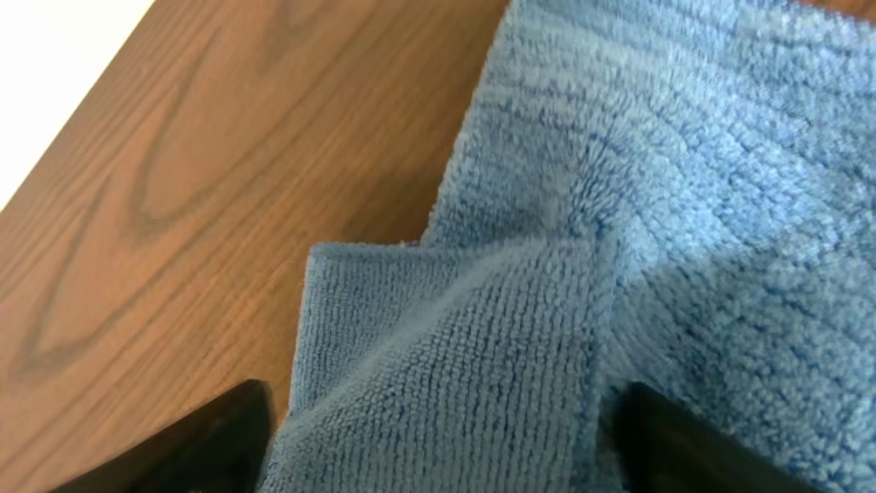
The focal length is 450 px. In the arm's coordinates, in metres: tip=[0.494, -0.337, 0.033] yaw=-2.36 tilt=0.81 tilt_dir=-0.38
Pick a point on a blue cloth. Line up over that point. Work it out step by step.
Blue cloth: pixel (646, 248)
Going straight down, the gripper lands at: (437, 405)
Offset right in the image ~ 0.046 m
Offset up in the image ~ 0.035 m
Image right, in the arm's axes = (cos(yaw), sin(yaw)) = (cos(-2.36), sin(-2.36)) = (-0.710, -0.704)
Image up, in the arm's axes = (-sin(yaw), cos(yaw)) = (0.704, -0.710)
Move = offset right * image right + offset up * image up = 0.046 * (-0.710, -0.704) + 0.035 * (0.704, -0.710) = (-0.008, -0.057) m
New position = tip + move = (0.494, -0.337) + (-0.008, -0.057) = (0.486, -0.394) m
Distance to move = sqrt((-0.008)**2 + (-0.057)**2) = 0.058 m
Lined up to begin with (within 0.02 m)? 0.058 >= 0.02, so no
